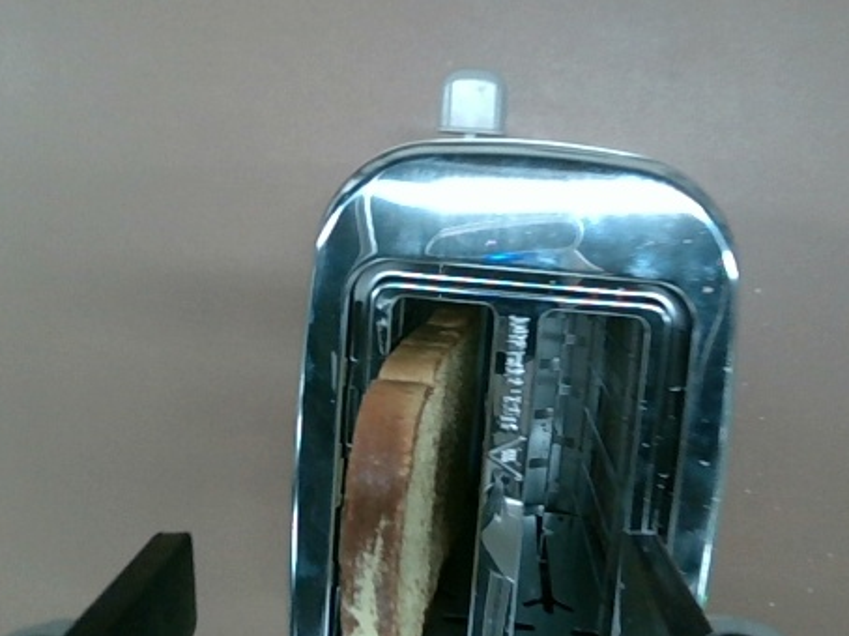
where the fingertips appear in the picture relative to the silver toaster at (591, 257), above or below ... below
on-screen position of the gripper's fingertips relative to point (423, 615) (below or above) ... above
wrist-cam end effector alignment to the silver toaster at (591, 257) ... 5.6cm right and 6.0cm up
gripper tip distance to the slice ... 4.7cm
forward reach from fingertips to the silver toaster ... 8.7cm
